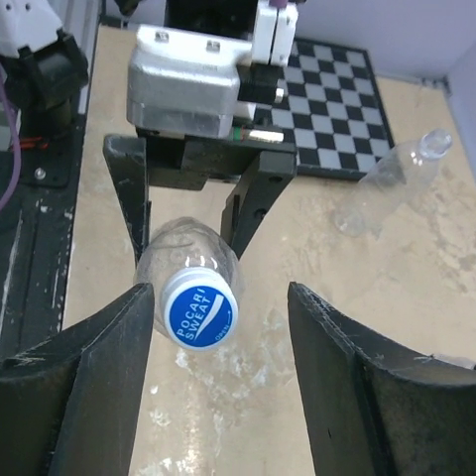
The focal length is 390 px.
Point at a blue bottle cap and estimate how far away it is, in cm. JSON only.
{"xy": [199, 302], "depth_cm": 15.0}
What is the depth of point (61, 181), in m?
0.511
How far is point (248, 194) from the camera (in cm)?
22.4
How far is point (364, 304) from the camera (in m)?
0.562
